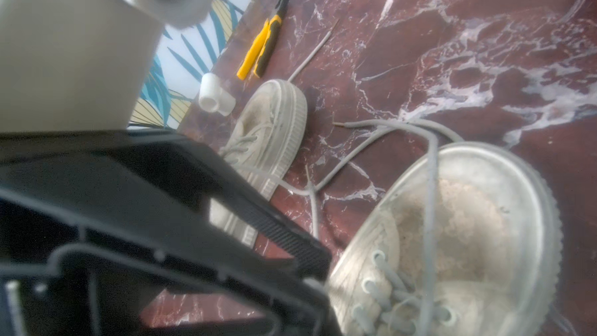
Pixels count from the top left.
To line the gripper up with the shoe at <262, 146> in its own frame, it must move 1.5 centimeters up.
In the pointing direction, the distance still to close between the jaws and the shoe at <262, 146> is 18.1 centimeters.
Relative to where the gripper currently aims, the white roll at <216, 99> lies 17.5 centimeters left and 4.3 centimeters up.
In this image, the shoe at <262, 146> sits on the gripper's left.
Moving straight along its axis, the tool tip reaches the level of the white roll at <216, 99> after 35.5 centimeters.
